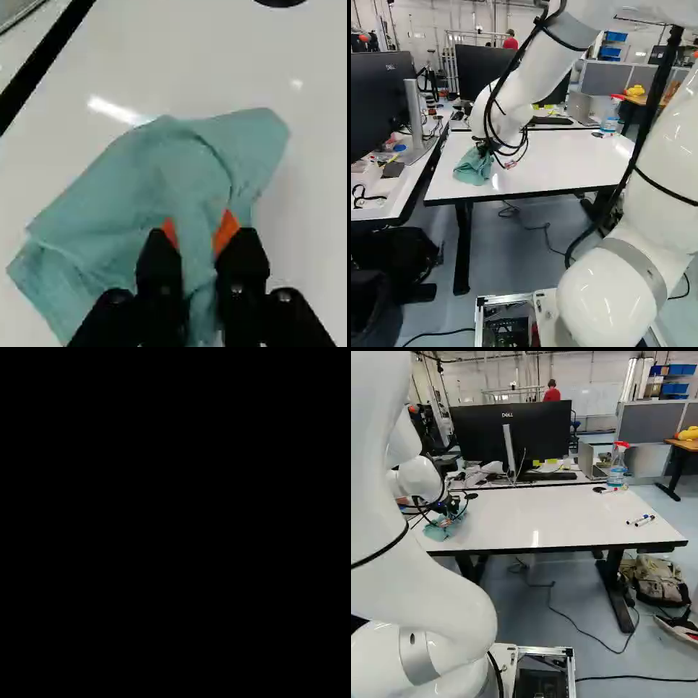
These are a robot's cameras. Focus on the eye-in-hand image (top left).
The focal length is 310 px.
From where this photo was taken, how far away is point (129, 82) in inches? A rough figure will do.
=> Looks like 12 inches.
Based on this photo, what's the distance between point (343, 274) and point (199, 71) in inches? A rough figure will do.
=> Somewhere around 9 inches.
Camera distance of point (342, 79) in inches? A rough figure will do.
=> Looks like 12 inches.
depth check: point (186, 68) vs point (343, 274), which is farther
=> My answer is point (186, 68).
